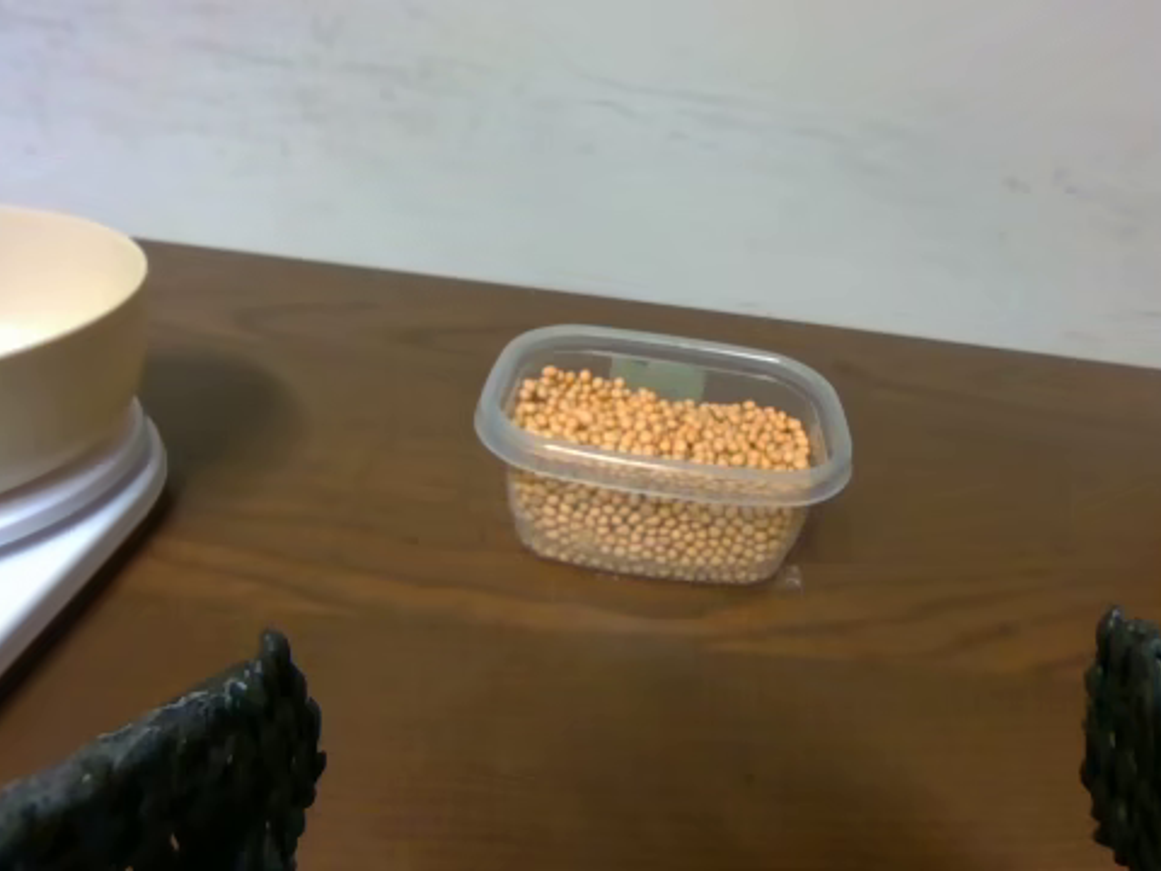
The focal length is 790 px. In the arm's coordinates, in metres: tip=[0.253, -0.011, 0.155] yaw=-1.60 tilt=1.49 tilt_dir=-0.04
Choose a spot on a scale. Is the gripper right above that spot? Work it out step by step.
Scale: at (15, 548)
Going straight down, the gripper lands: below the image
Gap right in the image ≈ -0.228 m
Gap up in the image ≈ 0.157 m
Image right, in the arm's axes = (cos(yaw), sin(yaw)) = (cos(-1.60), sin(-1.60)) = (-0.029, -1.000)
Image up, in the arm's axes = (-sin(yaw), cos(yaw)) = (1.000, -0.029)
Move = gap right × image right + gap up × image up = -0.228 × (-0.029, -1.000) + 0.157 × (1.000, -0.029) = (0.164, 0.223) m
Goal = tip + move = (0.253, -0.011) + (0.164, 0.223) = (0.417, 0.212) m
Length of the move = √(0.164² + 0.223²) = 0.277 m
Lined up (within 0.02 m)? 0.277 ≥ 0.02, so no
